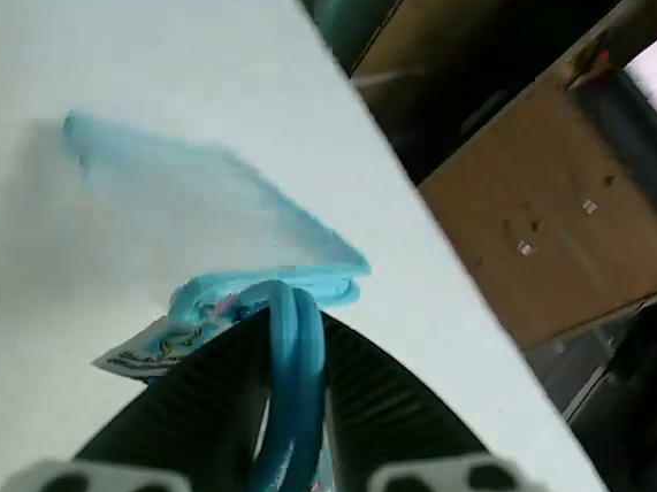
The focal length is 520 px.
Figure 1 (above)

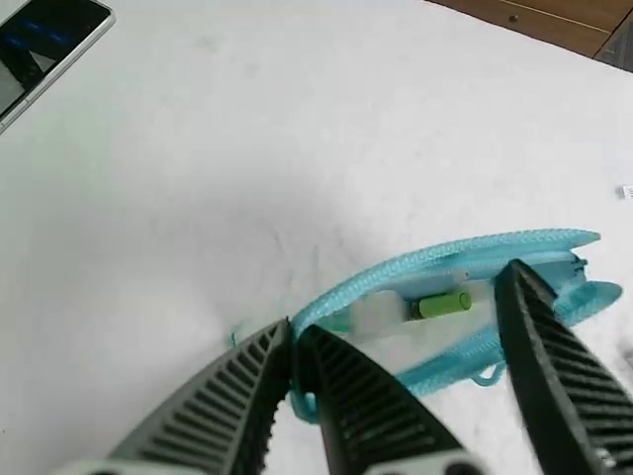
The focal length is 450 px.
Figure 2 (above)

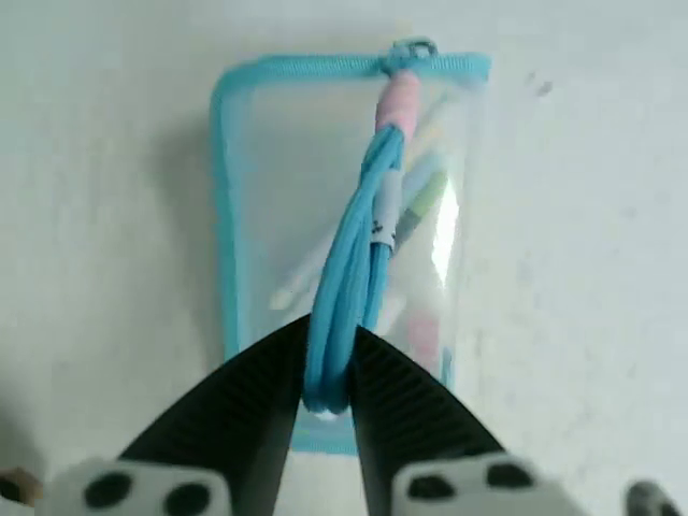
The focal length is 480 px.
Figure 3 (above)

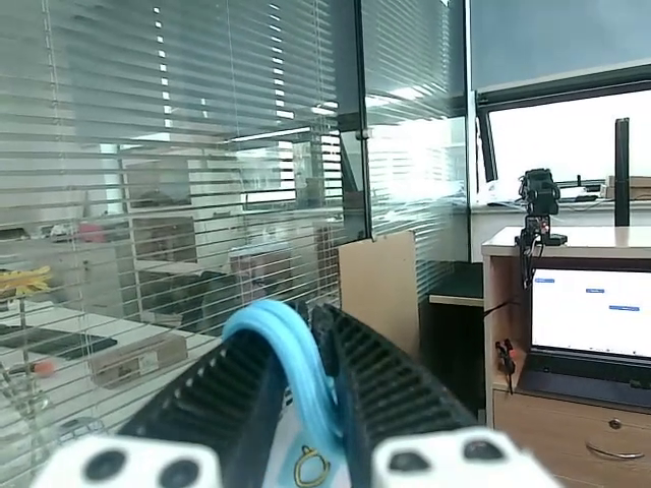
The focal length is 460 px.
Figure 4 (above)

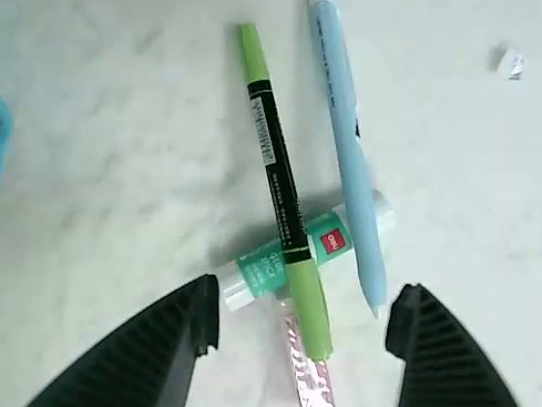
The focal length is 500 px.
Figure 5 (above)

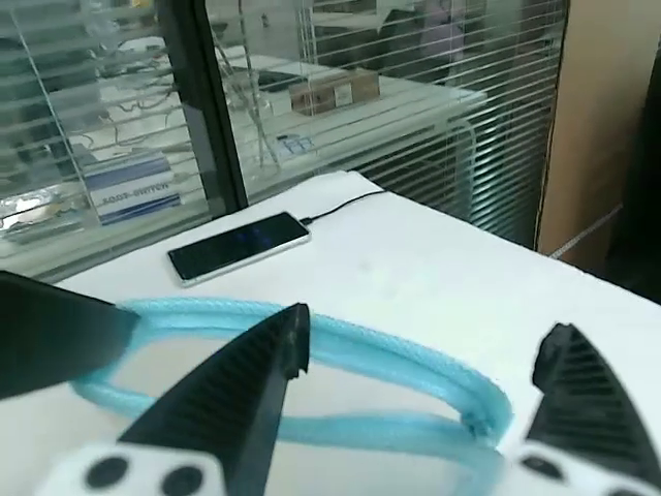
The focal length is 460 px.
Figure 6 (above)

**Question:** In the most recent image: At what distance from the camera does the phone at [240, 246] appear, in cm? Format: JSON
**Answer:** {"result_cm": 57.1}

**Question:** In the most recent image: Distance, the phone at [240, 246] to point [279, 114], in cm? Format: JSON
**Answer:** {"result_cm": 27.0}

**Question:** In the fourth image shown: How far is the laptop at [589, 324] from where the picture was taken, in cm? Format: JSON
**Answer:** {"result_cm": 134.5}

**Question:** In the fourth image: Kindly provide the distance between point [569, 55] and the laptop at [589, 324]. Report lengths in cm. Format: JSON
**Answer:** {"result_cm": 147.0}

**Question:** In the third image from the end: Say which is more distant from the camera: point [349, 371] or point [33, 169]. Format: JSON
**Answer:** {"result": "point [33, 169]"}

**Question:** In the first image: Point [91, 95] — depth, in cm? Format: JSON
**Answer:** {"result_cm": 39.9}

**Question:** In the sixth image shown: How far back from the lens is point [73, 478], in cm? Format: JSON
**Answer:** {"result_cm": 6.8}

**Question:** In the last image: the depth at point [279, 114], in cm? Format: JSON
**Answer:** {"result_cm": 73.8}

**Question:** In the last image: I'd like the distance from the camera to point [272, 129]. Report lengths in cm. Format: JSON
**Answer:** {"result_cm": 74.0}

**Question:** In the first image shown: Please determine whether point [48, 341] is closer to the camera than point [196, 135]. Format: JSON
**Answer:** {"result": true}

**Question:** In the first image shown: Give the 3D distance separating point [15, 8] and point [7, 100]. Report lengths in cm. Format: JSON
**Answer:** {"result_cm": 8.9}

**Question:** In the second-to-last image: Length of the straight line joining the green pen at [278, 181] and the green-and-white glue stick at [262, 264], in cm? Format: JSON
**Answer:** {"result_cm": 3.7}

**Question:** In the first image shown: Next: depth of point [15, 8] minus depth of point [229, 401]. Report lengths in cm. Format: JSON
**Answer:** {"result_cm": 30.1}

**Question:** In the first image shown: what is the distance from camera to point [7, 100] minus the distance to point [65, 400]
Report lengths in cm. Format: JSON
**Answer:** {"result_cm": 6.2}

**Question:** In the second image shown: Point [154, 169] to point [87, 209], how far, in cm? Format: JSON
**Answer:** {"result_cm": 6.3}

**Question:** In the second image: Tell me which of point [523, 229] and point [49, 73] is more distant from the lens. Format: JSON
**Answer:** {"result": "point [49, 73]"}

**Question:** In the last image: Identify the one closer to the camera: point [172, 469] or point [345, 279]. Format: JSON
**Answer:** {"result": "point [172, 469]"}

